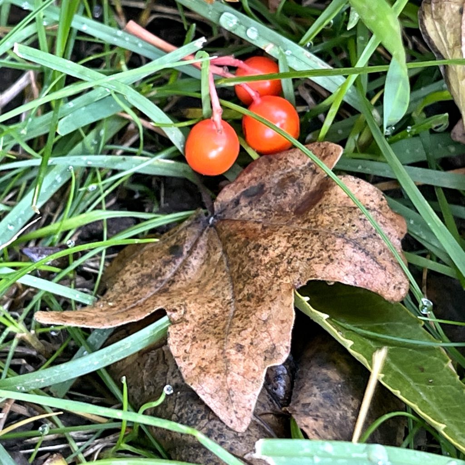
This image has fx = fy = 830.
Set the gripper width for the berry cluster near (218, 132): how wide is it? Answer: Approximately 21mm.
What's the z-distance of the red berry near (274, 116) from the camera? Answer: Approximately 130mm.
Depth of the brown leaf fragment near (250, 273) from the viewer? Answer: Approximately 124mm.
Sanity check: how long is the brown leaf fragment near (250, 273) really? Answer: Approximately 53mm.
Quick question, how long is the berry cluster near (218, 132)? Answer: Approximately 31mm.
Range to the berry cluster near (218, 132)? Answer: Approximately 127mm.
